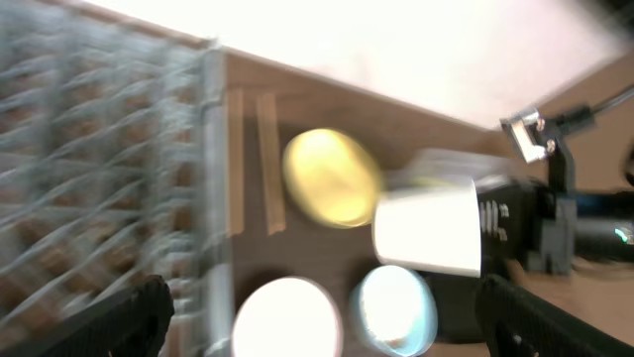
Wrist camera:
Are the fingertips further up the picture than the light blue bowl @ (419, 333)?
Yes.
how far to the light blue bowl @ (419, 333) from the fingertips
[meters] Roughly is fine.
0.44 metres away.
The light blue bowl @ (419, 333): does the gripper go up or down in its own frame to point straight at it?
You'd move down.
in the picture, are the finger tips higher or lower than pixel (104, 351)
In the picture, the finger tips appear higher than pixel (104, 351).
